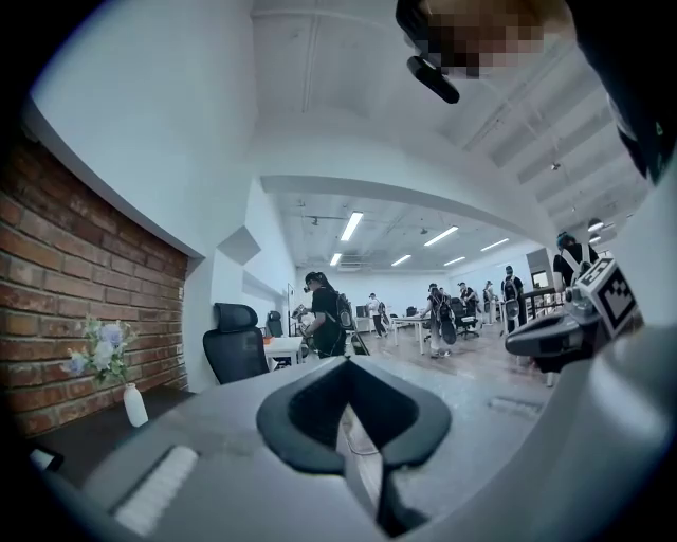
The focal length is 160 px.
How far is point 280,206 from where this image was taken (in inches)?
109.40

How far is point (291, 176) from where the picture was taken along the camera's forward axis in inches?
43.08

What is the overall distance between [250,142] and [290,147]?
398mm

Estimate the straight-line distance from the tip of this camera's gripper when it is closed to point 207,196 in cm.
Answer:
110.2

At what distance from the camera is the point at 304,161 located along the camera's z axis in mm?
1127

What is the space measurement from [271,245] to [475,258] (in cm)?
625.0

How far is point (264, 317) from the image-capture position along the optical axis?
2.33 meters

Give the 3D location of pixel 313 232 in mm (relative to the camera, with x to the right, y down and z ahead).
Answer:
(-662, -1010, 3738)

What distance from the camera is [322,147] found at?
1197 millimetres

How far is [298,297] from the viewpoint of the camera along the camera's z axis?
4.73 meters

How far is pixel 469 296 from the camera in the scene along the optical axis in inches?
156.54

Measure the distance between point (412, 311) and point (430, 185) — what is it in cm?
409.8

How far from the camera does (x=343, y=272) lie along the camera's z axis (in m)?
4.89

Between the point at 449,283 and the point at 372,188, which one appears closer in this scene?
the point at 372,188

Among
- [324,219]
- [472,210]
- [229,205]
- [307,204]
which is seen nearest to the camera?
[229,205]

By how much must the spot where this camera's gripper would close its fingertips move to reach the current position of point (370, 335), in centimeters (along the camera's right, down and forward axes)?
(98.0, 198.0, 496.2)

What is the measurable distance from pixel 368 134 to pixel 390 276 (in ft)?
13.77

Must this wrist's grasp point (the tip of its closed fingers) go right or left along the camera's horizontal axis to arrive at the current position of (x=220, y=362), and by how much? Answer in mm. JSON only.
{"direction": "left", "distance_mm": 586}

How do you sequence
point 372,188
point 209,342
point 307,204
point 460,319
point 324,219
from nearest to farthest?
point 209,342
point 372,188
point 307,204
point 324,219
point 460,319

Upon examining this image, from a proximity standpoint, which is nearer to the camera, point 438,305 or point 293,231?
point 438,305

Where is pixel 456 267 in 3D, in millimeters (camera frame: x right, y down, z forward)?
(4213, -253, 5084)

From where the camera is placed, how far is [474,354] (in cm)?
230.1

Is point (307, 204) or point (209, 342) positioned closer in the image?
point (209, 342)

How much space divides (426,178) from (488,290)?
15.782ft

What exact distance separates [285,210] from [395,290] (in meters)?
3.92

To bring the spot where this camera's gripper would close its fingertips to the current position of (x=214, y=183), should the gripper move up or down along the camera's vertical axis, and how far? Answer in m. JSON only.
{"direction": "up", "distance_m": 0.608}

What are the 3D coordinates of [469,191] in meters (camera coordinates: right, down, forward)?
(1.661, -1.081, 1.600)
